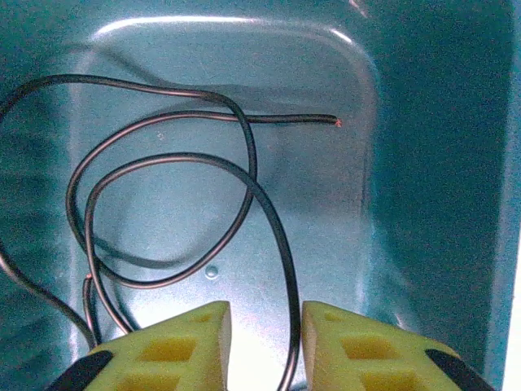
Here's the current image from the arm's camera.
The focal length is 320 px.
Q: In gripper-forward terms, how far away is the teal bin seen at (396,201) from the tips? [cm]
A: 3.9
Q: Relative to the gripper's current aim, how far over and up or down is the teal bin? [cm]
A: right: 4.9, up: 1.8
